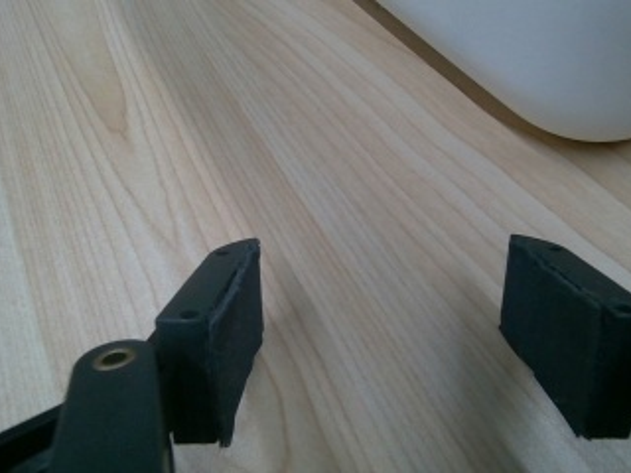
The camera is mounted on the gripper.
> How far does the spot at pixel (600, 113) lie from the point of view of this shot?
I'd say 0.115 metres.
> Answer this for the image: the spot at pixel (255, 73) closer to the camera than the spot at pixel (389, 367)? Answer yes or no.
No
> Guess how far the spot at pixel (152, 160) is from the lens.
It's about 0.142 metres away.
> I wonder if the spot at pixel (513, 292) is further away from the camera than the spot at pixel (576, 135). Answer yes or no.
No
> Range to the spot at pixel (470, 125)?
About 0.138 metres.
